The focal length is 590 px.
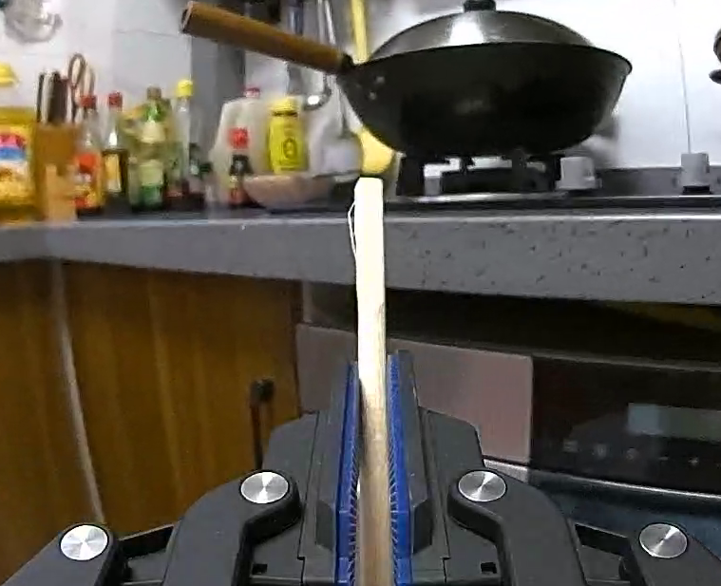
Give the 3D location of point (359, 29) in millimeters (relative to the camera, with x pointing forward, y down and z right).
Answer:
(981, -473, -4)

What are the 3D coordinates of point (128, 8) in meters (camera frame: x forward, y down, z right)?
(1.082, -0.600, -0.507)

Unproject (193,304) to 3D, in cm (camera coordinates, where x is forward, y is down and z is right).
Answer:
(54.6, 1.3, -16.0)

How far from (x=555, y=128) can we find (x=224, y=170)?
0.699 metres

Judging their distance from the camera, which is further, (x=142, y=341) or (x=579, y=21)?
(x=579, y=21)

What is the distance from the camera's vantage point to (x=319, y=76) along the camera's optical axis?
3.507ft

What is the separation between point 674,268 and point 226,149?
980 mm

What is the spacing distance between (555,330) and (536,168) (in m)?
0.365

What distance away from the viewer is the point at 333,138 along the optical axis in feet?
3.628

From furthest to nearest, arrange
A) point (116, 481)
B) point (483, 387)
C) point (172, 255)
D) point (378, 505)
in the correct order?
point (116, 481)
point (172, 255)
point (483, 387)
point (378, 505)

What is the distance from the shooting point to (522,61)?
51.9 centimetres

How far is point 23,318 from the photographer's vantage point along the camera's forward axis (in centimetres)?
71.4

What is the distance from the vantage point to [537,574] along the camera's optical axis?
6.4 centimetres

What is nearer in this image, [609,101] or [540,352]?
[540,352]

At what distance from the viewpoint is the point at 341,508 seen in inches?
3.13

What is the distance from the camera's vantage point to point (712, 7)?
662mm

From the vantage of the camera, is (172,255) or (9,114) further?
(9,114)

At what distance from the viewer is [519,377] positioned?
1.152 ft

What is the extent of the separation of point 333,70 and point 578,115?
0.273 metres

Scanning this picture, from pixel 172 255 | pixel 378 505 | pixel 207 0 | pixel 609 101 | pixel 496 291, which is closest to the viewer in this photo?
pixel 378 505

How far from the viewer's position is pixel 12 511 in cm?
69.9

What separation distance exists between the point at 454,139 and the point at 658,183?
1.081ft

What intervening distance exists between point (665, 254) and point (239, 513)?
0.250m
